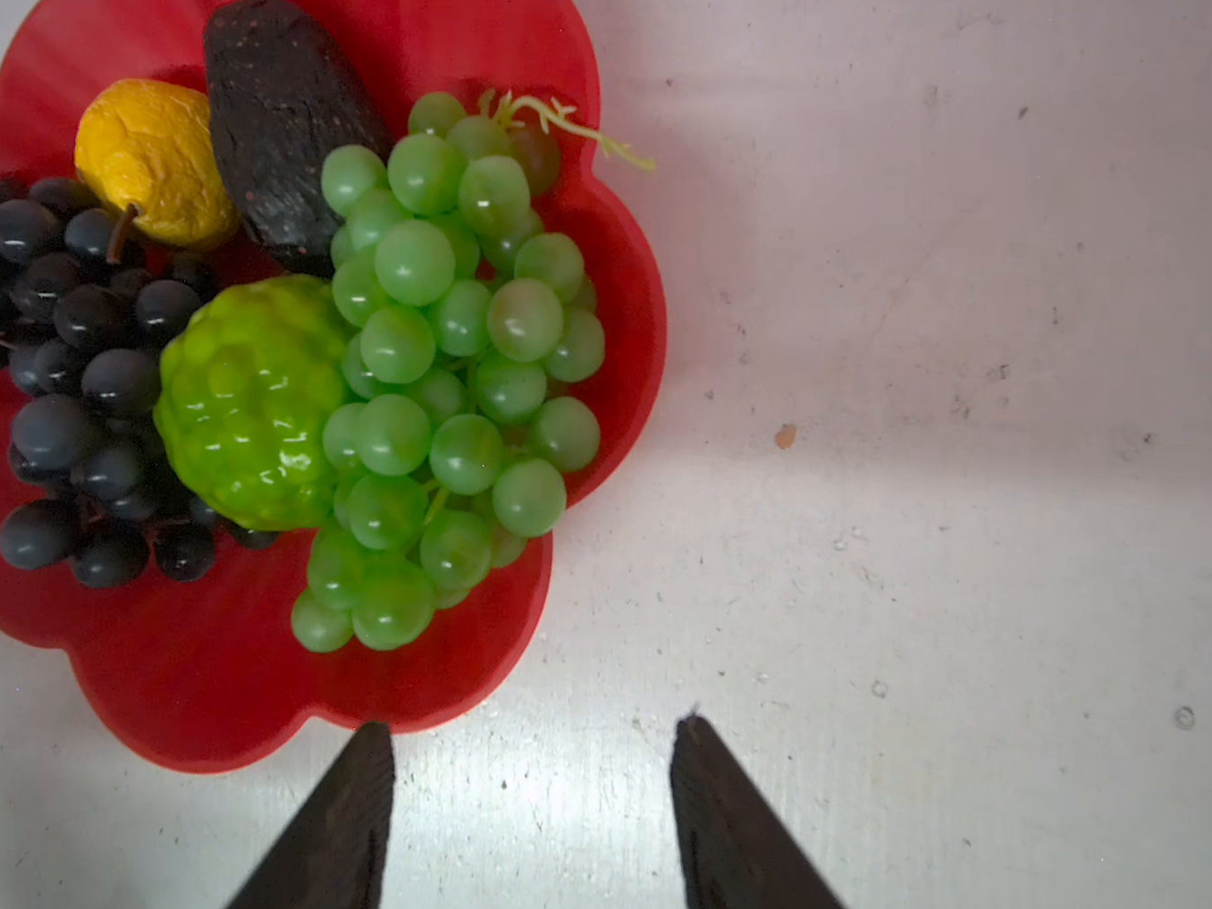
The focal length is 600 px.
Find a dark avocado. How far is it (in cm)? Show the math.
Location: (283, 118)
Endpoints: (217, 168), (368, 94)
Apparent size = sqrt((368 - 217)**2 + (168 - 94)**2) = 168 px
Actual size ~ 5.0 cm
Depth = focal length * actual size / apparent size = 600 * 5.0 / 168 = 17.9 cm
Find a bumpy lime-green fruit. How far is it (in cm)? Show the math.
Location: (256, 406)
Endpoints: (234, 521), (270, 279)
Apparent size = sqrt((270 - 234)**2 + (521 - 279)**2) = 245 px
Actual size ~ 6.4 cm
Depth = focal length * actual size / apparent size = 600 * 6.4 / 245 = 15.7 cm
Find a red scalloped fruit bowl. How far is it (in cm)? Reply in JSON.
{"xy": [228, 712], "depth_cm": 18.5}
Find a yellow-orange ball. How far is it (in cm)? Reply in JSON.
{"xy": [154, 154], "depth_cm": 18.8}
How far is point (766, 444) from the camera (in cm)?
19.5
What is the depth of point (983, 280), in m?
0.184
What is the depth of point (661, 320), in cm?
15.5
